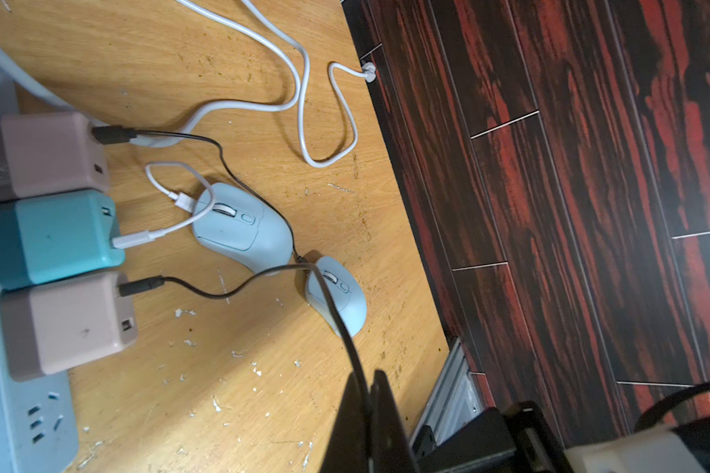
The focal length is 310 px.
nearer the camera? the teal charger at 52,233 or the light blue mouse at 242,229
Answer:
teal charger
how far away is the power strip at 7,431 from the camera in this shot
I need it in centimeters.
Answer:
14.2
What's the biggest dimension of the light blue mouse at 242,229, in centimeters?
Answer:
8.5
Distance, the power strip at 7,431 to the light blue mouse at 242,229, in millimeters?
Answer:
164
